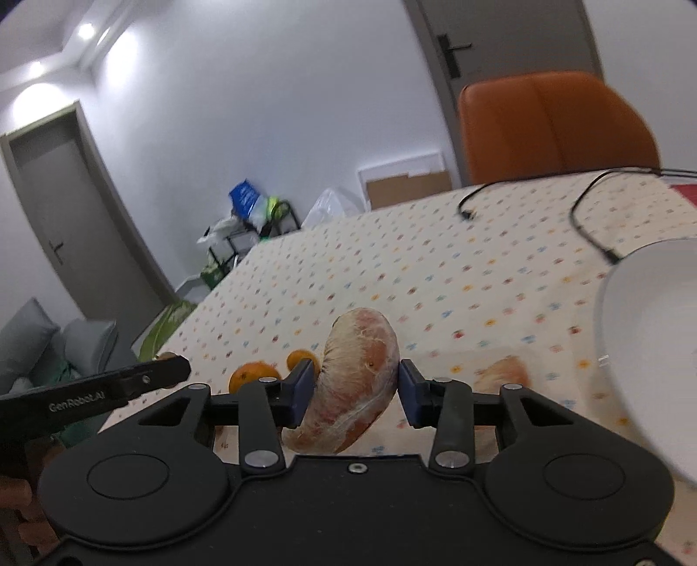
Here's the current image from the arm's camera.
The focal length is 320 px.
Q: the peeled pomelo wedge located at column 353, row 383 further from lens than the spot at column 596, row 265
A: no
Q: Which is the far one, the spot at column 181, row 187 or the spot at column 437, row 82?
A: the spot at column 181, row 187
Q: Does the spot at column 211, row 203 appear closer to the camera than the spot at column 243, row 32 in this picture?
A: no
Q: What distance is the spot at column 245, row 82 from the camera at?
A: approximately 1.47 m
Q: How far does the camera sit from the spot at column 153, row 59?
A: approximately 1.43 m
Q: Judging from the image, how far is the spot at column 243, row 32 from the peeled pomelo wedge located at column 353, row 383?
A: approximately 1.95 m
